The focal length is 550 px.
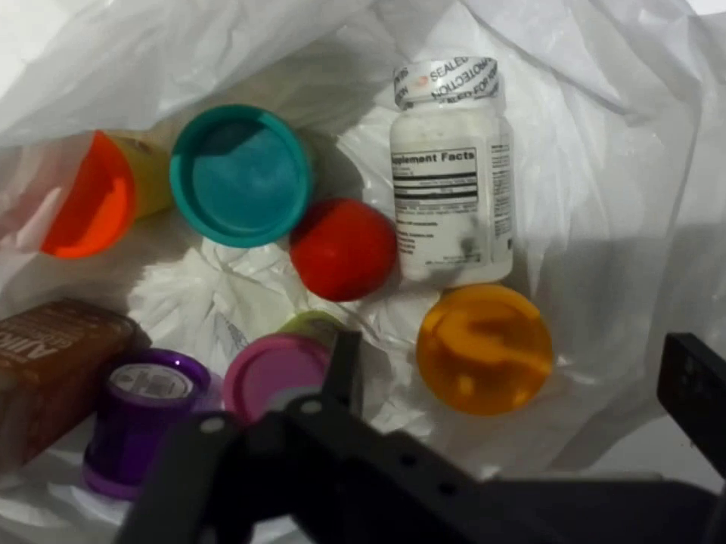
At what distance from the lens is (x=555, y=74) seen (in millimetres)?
218

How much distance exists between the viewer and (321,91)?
23.9 centimetres

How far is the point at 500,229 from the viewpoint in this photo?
20.8cm

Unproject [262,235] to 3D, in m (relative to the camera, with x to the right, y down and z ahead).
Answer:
(-0.036, -0.013, 0.205)

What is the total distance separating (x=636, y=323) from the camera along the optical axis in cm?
23.4

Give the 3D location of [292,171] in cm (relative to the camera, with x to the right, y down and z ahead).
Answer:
(-2.5, -3.6, 20.1)

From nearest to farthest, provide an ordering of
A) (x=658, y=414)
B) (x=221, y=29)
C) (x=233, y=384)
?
(x=221, y=29) → (x=233, y=384) → (x=658, y=414)

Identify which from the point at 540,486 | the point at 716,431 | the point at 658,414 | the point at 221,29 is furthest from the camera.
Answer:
the point at 658,414

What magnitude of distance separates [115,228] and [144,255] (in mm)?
55

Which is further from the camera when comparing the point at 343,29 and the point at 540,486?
the point at 343,29

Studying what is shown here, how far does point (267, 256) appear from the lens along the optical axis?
0.845 feet

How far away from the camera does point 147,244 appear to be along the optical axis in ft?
0.87

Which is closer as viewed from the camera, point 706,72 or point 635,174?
point 706,72

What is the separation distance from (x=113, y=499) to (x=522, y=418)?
189mm

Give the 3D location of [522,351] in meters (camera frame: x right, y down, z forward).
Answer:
(0.059, 0.030, 0.202)

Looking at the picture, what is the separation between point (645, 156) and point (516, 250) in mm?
65

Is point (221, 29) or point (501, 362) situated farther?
point (501, 362)

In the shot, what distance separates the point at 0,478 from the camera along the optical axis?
214mm

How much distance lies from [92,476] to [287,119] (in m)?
0.18

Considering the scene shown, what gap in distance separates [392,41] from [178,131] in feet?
0.34

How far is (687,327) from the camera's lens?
0.749ft

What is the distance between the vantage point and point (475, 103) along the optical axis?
19.9 cm

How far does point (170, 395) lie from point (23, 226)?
0.10 m
